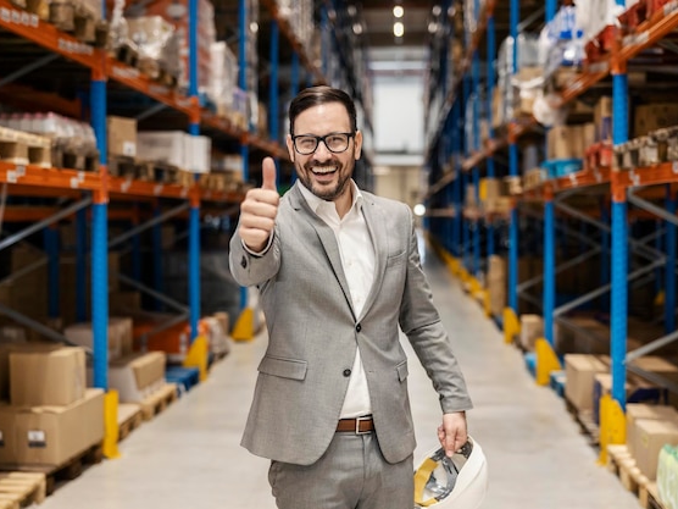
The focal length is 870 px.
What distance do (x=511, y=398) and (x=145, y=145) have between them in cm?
362

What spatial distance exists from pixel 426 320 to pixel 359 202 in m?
0.42

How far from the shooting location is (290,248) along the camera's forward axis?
2270 mm

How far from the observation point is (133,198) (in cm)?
862

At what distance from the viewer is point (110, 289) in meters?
8.72

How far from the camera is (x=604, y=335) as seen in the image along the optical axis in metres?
7.26

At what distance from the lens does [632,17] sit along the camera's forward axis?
15.4ft

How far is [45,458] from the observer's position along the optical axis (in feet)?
15.0

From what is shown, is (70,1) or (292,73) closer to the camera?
(70,1)

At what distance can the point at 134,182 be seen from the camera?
237 inches

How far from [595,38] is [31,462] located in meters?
4.06

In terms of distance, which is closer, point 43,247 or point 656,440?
point 656,440

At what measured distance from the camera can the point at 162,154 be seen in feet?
23.6

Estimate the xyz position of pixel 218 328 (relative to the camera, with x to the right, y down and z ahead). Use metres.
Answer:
(-1.21, 0.75, 8.68)

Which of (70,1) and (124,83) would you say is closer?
(70,1)

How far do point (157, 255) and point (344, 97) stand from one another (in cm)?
770

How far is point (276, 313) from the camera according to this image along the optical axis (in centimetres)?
231

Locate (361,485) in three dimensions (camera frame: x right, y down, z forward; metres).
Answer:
(0.06, 0.60, 2.24)

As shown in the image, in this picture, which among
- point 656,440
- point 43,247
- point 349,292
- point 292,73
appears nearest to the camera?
point 349,292

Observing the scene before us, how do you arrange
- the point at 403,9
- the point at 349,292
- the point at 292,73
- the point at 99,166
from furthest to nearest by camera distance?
the point at 403,9 > the point at 292,73 > the point at 99,166 > the point at 349,292

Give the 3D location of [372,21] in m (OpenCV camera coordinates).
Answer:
(1.11, -7.70, 28.66)

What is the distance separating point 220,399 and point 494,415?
85.5 inches

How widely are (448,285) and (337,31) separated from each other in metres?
6.26
